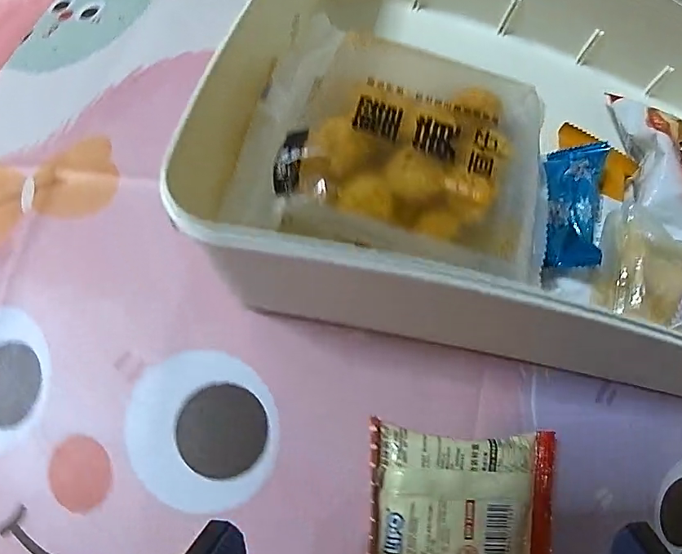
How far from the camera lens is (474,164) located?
0.177 m

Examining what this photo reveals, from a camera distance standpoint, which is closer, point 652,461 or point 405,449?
point 405,449

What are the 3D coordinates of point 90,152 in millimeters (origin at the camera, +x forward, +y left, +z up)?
(249, 138, 75)

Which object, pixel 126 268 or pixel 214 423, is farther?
pixel 126 268

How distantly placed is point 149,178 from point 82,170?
4.3 cm

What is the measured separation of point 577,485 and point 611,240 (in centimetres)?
12.2

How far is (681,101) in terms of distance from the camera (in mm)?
306

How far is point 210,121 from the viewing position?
172 mm

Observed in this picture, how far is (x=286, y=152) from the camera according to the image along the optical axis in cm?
17.0

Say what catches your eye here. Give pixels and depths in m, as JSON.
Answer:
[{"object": "blue packet", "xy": [573, 214], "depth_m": 0.216}, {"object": "white bin", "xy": [343, 297], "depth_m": 0.180}]

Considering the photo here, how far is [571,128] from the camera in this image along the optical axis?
0.269 metres

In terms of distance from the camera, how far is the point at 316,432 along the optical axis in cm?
20.7

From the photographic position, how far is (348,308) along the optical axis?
0.631 ft

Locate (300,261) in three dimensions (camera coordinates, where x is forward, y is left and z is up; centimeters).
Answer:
(14.8, 1.2, 0.5)

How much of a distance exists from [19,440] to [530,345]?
236 millimetres

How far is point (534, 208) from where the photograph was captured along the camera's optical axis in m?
0.189

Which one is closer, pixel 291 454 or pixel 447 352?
pixel 291 454

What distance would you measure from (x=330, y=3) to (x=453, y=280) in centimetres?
24.3
